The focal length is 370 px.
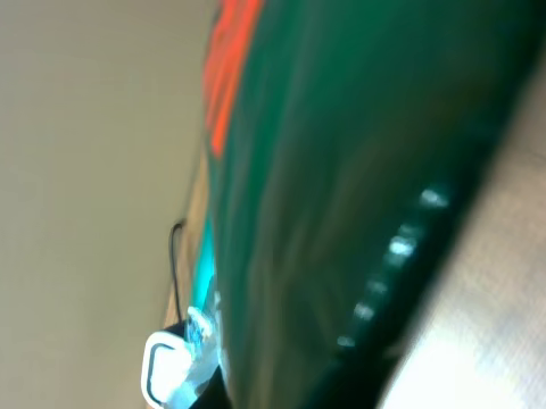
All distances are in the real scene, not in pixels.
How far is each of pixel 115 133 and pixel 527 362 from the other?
15.01 inches

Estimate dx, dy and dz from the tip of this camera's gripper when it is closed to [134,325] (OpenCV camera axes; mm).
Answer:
(-176, 121, 374)

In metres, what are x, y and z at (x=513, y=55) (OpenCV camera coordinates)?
(0.164, -0.102, 0.250)

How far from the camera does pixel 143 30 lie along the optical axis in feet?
1.09

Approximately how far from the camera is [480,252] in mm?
266

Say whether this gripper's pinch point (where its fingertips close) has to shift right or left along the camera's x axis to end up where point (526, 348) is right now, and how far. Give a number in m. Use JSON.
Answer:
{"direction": "right", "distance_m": 0.175}

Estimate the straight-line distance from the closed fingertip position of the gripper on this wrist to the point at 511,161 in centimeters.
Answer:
23.5

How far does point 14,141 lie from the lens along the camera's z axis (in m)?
0.28

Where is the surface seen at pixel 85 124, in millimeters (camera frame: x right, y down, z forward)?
(-166, -71, 323)

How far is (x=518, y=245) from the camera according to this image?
25.2cm

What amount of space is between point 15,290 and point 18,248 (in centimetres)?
4.3

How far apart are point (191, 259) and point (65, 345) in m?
0.16

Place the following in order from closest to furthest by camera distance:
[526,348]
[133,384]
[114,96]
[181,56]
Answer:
1. [526,348]
2. [114,96]
3. [181,56]
4. [133,384]

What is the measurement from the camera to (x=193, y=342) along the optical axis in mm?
367

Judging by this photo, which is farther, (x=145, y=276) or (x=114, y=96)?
(x=145, y=276)

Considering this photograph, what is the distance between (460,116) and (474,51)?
0.05 metres

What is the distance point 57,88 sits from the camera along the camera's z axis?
294 millimetres

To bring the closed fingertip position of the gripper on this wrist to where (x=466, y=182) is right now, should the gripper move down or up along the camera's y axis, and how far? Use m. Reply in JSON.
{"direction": "up", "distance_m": 0.051}

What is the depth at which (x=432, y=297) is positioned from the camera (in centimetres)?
28.9

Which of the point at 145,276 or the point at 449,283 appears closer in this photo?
the point at 449,283

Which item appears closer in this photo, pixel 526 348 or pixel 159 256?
pixel 526 348

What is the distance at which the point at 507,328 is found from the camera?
0.26 m

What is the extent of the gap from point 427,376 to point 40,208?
13.98 inches

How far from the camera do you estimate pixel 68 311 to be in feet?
1.26

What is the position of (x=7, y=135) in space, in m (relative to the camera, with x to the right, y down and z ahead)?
(-0.205, -0.053, 0.280)

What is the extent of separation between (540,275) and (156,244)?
376mm

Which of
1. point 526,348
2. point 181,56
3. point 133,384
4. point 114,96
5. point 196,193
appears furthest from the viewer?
point 133,384
